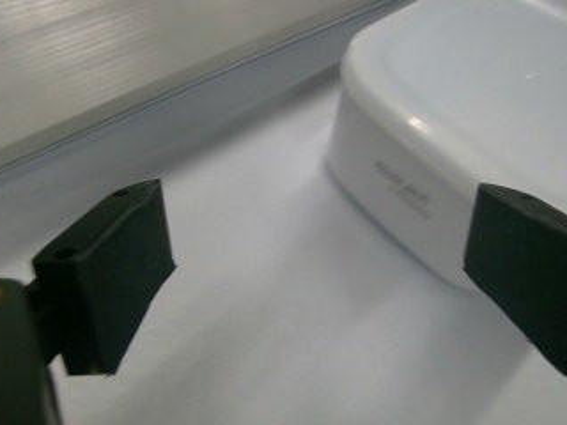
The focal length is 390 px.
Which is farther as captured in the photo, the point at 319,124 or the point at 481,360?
the point at 319,124

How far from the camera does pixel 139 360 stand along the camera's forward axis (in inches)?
5.48

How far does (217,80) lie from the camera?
8.57 inches

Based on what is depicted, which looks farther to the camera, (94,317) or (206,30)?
(206,30)

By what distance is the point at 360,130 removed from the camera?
14.7 cm

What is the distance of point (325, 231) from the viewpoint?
0.175m

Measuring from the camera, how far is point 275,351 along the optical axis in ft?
0.477

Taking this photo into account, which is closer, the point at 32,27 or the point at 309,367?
the point at 309,367

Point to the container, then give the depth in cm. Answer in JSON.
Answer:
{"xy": [502, 142], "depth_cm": 13.1}

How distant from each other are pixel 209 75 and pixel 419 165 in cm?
13.1

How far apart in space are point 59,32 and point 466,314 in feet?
0.788

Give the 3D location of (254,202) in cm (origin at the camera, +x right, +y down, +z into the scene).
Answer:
(-1.3, -0.5, 17.9)

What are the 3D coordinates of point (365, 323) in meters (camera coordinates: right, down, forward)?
(0.033, 0.045, 0.155)

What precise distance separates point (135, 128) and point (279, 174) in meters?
0.076

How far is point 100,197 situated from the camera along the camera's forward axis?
17.2 centimetres

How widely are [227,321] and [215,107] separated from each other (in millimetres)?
115

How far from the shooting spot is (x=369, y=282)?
16.4 cm

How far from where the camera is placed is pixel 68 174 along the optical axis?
17.6 centimetres
